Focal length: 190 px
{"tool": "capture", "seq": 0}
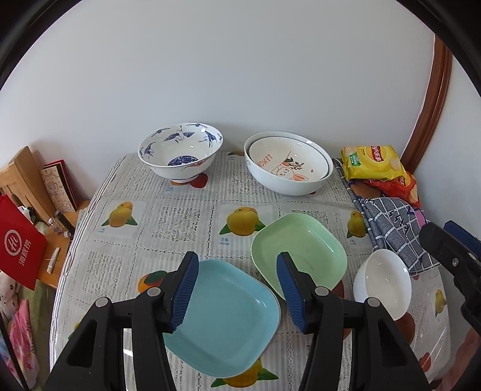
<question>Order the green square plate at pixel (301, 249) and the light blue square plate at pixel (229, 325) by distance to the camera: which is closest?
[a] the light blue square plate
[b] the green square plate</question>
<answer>a</answer>
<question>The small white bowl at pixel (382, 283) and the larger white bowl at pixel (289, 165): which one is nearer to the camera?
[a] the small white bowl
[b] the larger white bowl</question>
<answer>a</answer>
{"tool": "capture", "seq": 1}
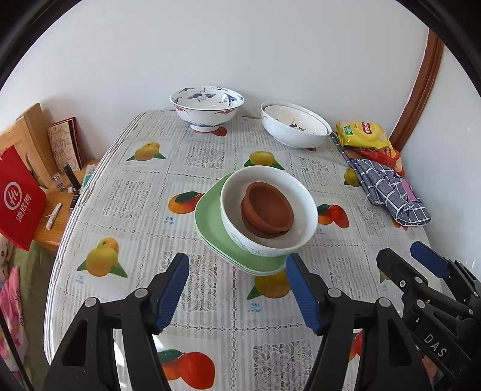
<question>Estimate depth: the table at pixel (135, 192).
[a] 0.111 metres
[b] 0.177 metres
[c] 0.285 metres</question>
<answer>c</answer>
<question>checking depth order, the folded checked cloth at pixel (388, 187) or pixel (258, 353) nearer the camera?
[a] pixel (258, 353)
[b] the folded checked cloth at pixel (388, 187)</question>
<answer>a</answer>
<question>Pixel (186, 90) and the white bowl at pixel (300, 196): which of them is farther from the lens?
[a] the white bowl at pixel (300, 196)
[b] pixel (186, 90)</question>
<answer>b</answer>
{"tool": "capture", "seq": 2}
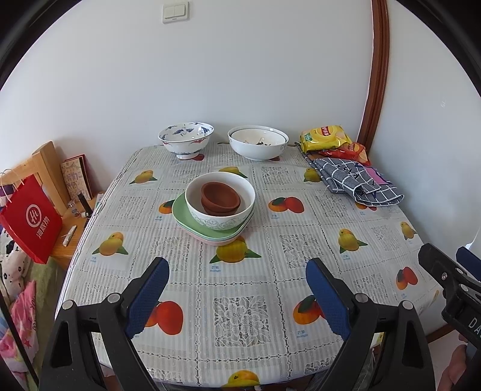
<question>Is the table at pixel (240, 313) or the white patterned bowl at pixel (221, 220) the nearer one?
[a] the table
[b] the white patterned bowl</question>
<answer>a</answer>
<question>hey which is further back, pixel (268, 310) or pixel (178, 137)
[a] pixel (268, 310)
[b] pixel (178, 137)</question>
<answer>b</answer>
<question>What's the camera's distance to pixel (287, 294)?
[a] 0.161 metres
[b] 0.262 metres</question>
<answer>b</answer>
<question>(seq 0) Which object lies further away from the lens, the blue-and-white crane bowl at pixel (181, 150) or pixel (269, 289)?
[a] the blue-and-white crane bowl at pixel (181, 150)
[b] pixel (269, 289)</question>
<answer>a</answer>
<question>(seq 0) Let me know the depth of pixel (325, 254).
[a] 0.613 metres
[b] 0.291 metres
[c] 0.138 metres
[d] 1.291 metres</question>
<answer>b</answer>
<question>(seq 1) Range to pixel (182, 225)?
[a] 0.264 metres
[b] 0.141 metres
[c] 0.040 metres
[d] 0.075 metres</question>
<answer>a</answer>
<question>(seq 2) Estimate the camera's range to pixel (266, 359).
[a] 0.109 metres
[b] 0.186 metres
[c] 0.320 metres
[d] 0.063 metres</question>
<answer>b</answer>
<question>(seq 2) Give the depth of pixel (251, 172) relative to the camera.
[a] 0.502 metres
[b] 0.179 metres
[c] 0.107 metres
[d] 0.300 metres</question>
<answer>a</answer>
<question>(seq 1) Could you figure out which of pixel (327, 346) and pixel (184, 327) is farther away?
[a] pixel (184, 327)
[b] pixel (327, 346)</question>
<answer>a</answer>
